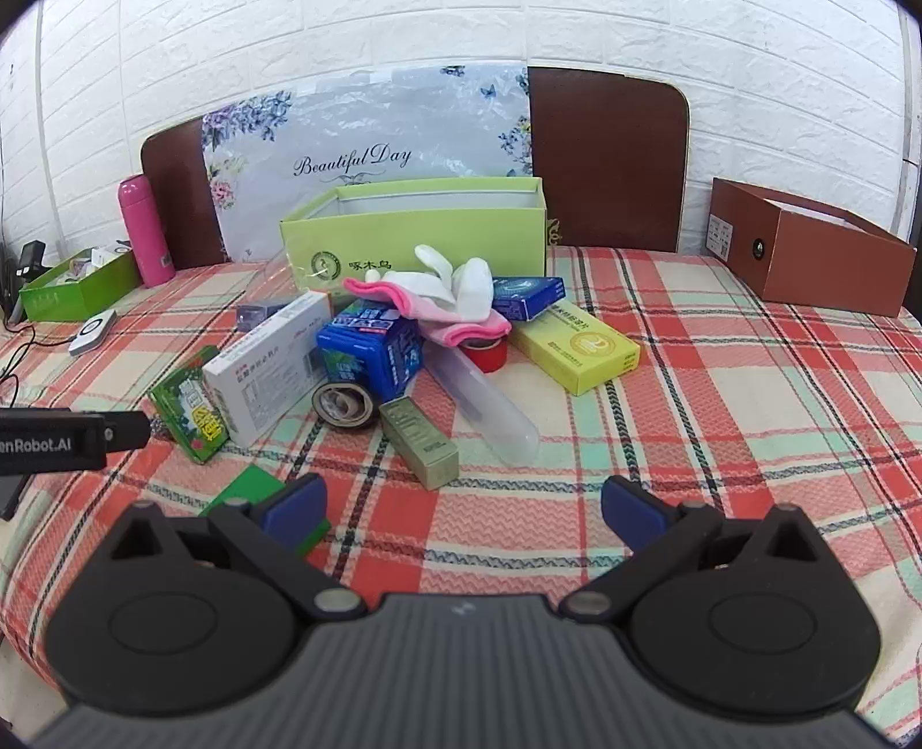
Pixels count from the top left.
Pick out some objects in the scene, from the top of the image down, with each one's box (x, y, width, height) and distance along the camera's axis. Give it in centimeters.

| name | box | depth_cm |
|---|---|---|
| pink bottle | [118, 175, 57, 113] | 52.6 |
| green box | [281, 177, 265, 115] | 40.9 |
| pink and white glove | [343, 245, 168, 102] | 34.3 |
| blue box | [492, 277, 73, 44] | 32.7 |
| white medicine box | [203, 292, 128, 155] | 25.4 |
| yellow box | [509, 300, 131, 95] | 31.3 |
| blue box | [317, 300, 105, 102] | 27.2 |
| tape roll | [459, 337, 49, 36] | 32.5 |
| clear plastic tube | [423, 342, 116, 125] | 25.3 |
| green box | [148, 345, 80, 119] | 23.0 |
| tape roll | [312, 382, 65, 47] | 28.4 |
| small olive green box | [379, 396, 80, 94] | 22.9 |

